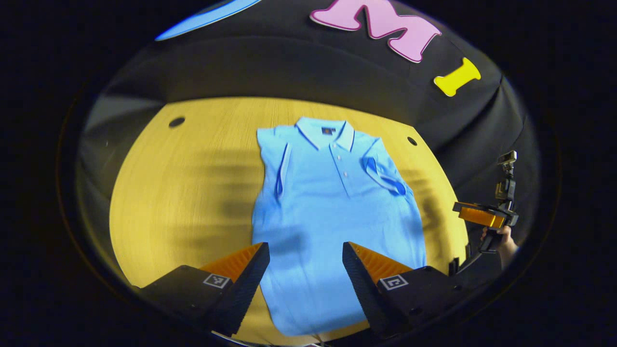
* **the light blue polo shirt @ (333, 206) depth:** 27.7 cm
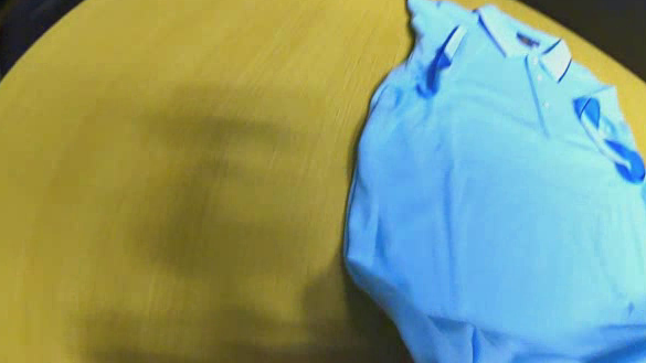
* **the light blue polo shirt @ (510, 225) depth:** 24.0 cm
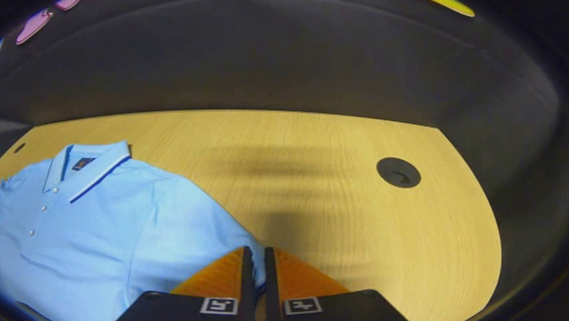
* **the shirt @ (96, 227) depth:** 14.2 cm
